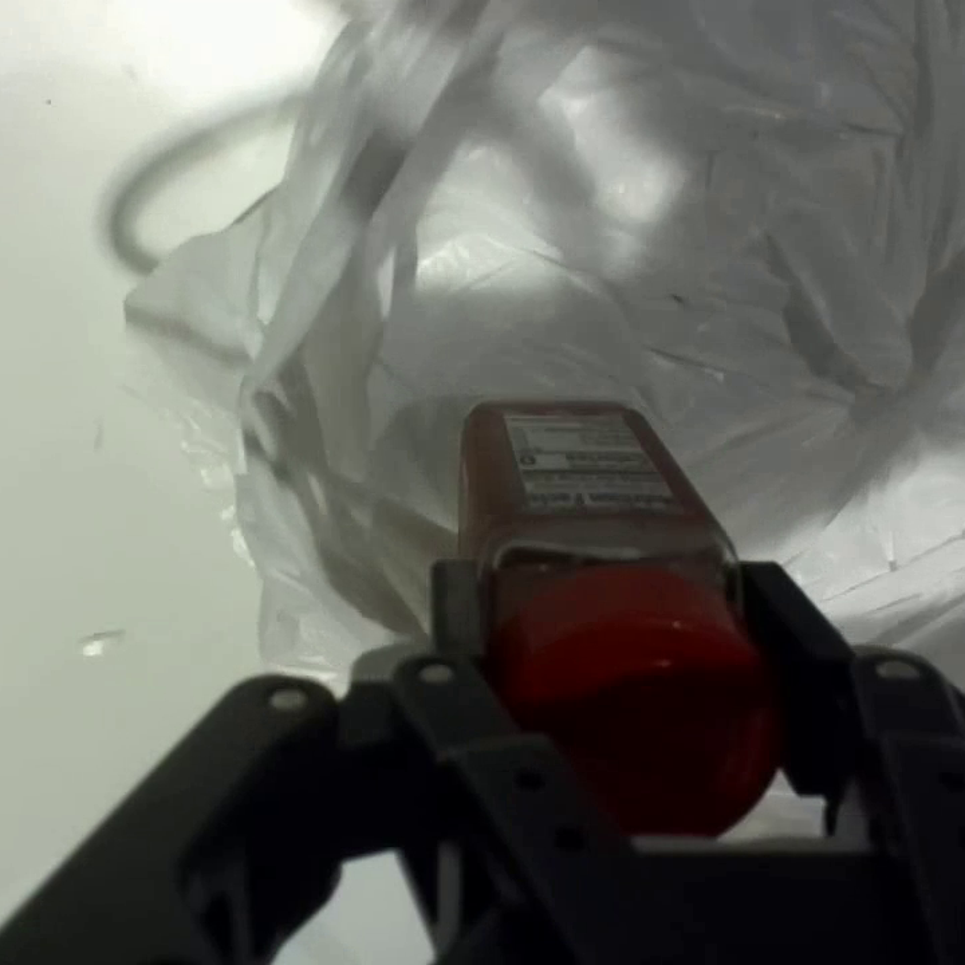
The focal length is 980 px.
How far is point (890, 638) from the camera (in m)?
0.257
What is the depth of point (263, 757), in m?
0.106
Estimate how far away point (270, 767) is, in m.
0.105
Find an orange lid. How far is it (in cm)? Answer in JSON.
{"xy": [625, 658], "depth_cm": 13.3}
